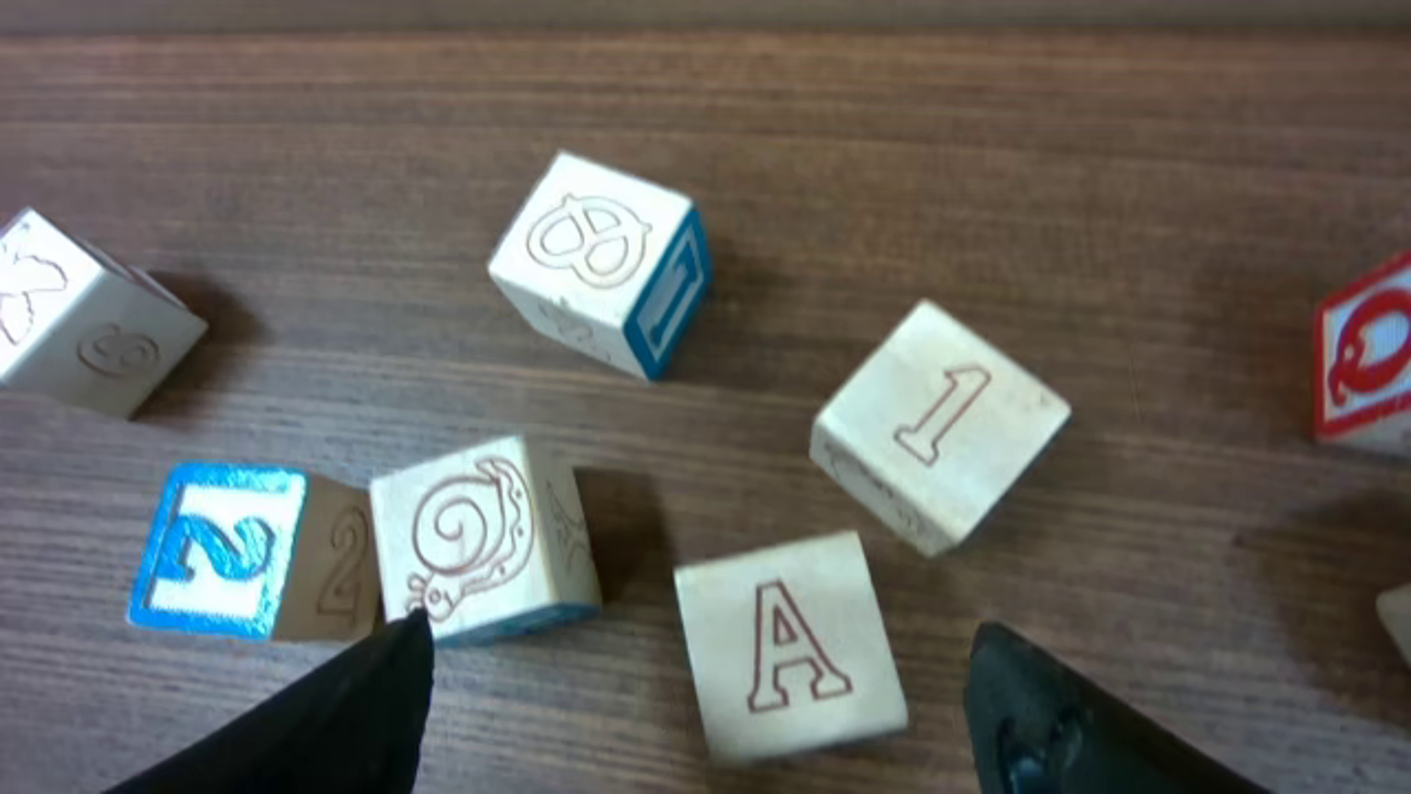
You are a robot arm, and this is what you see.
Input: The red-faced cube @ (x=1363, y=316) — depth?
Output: 5.1 inches
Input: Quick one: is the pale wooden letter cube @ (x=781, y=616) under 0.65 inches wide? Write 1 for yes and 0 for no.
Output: 0
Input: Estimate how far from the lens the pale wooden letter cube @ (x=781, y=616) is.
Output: 4.4 inches
